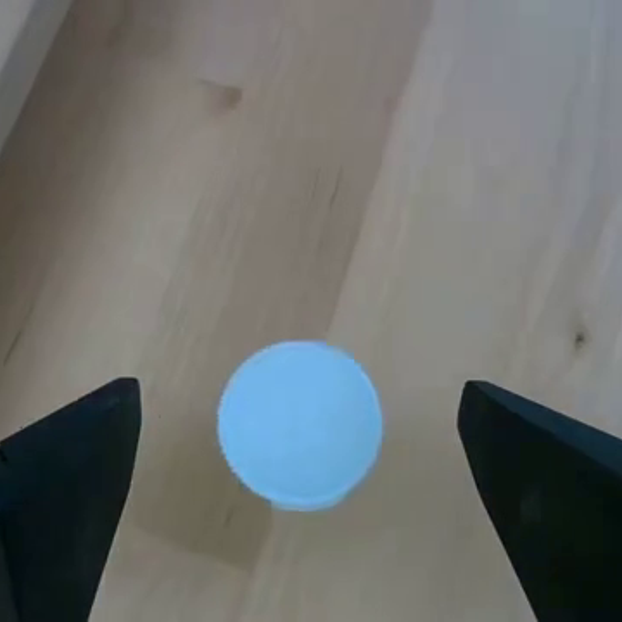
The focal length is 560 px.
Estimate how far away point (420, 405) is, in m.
0.15
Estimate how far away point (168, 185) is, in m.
0.17
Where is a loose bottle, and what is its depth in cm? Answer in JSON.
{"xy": [299, 425], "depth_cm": 9.1}
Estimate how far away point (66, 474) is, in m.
0.07
